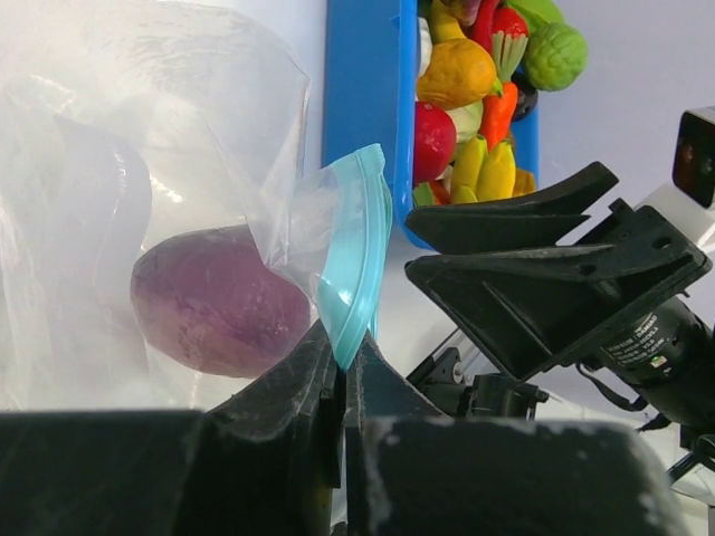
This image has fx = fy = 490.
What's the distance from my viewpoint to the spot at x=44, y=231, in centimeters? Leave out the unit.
29.5

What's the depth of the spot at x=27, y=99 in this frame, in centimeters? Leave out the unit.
29.5

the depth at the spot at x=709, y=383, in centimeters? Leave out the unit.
25.8

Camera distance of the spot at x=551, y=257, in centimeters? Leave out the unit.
22.3

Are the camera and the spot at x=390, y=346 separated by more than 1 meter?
No.

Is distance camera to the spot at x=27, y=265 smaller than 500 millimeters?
Yes.

